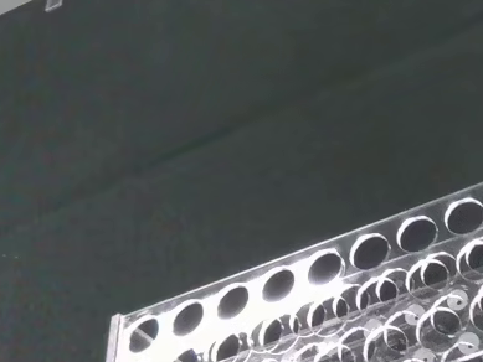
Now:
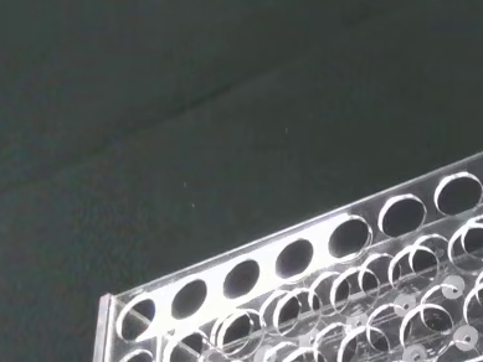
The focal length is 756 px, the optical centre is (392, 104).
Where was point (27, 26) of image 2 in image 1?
[41, 69]
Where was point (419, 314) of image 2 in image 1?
[382, 335]
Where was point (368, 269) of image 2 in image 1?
[341, 297]
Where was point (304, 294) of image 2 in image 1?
[286, 317]
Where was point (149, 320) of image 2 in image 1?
[152, 338]
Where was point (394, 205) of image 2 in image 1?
[364, 242]
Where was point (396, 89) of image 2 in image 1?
[374, 138]
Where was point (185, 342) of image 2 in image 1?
[181, 359]
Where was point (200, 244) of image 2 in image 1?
[196, 273]
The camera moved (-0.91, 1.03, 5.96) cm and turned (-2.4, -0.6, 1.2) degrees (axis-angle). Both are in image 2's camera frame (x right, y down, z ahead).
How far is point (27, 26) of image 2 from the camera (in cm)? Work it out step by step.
In image 1: (41, 69)
Lens distortion: too large to triangulate
Estimated depth ≈ 63.7 cm
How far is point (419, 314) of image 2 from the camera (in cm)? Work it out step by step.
In image 1: (382, 335)
Lens distortion: small
Without the rotation = (382, 335) rotated by (2.4, 0.6, -1.2) degrees = (394, 301)
Disparity in x = 394 − 419 = -25 px
Pixels from centre = 394 − 392 = 2 px
Depth = (focal length × move right − pixels from centre × move ahead) / disparity = (756 × (-0.91) − 2 × 5.96) / (-25) = (-687.96 − 11.92) / (-25) = -699.88 / (-25) = 28.0 cm
